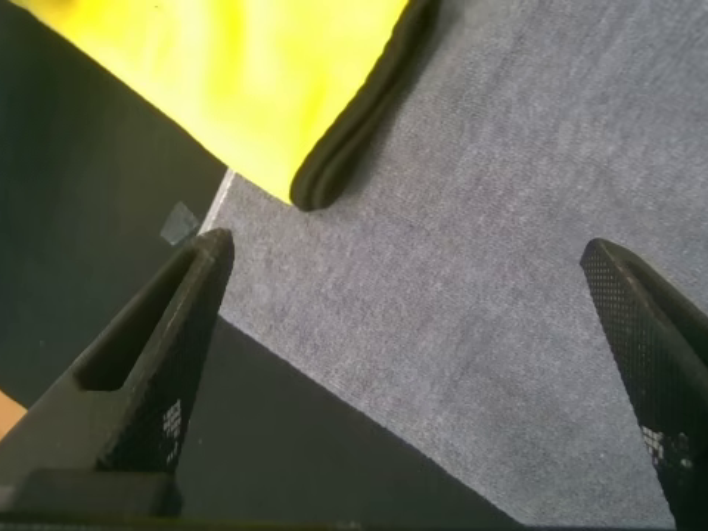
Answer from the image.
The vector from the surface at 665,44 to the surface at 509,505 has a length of 240 millimeters.
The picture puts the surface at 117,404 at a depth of 75 millimeters.
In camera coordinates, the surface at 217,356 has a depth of 321 millimeters.
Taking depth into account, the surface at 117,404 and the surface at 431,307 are 200 millimeters apart.
